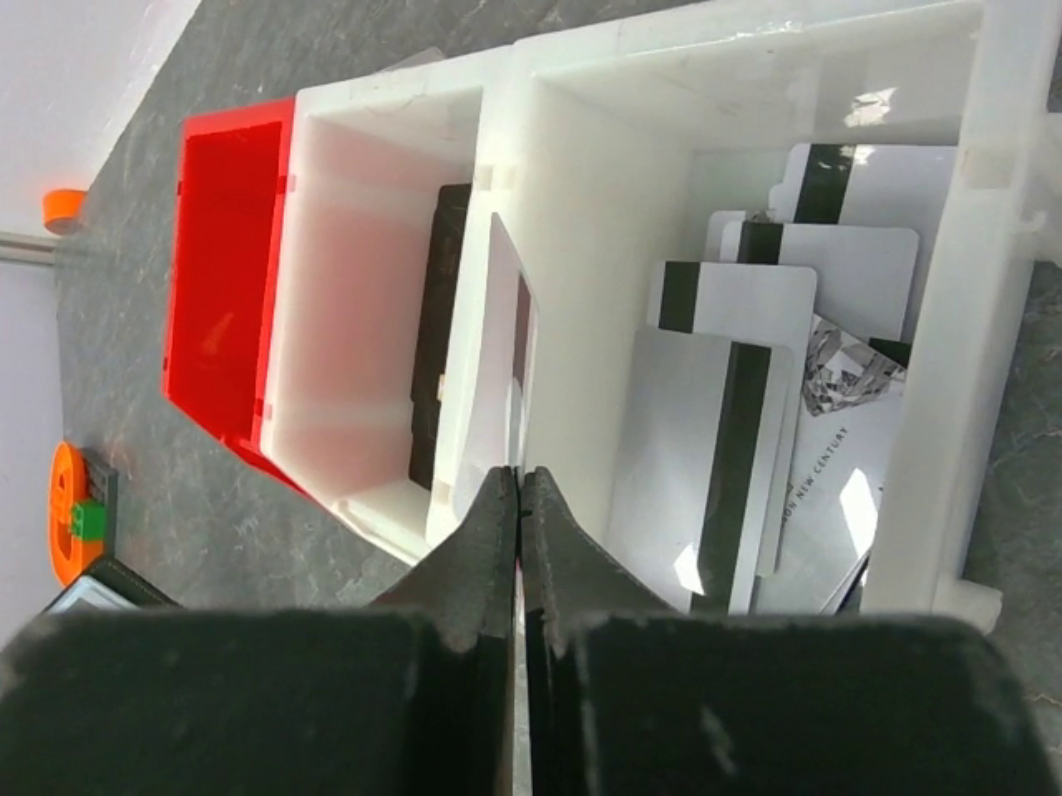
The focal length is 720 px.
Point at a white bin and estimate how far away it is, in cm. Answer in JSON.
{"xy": [759, 30], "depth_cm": 13.9}
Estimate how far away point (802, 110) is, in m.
0.17
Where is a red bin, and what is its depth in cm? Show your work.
Location: (219, 282)
Opposite edges: (225, 111), (231, 449)
Span in pixels = √((231 − 225)² + (449 − 111)²) = 338 px
True span ≈ 17.2 cm
Depth = focal length × true span ÷ span in pixels = 720 × 17.2 ÷ 338 = 36.6 cm
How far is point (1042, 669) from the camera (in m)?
0.17
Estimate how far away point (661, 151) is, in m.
0.22
